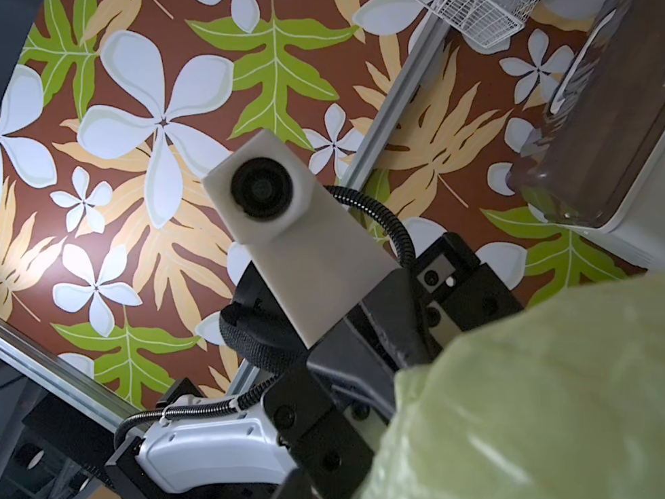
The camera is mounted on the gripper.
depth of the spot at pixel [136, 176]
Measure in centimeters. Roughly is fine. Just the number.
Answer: 74
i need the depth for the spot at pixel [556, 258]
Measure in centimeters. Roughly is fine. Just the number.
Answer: 65
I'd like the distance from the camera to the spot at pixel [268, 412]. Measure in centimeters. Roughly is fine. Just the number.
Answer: 17
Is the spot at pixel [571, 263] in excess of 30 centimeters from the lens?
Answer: yep
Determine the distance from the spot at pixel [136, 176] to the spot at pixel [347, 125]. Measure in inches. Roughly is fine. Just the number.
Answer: 13
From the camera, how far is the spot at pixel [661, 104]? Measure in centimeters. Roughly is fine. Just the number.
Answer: 42
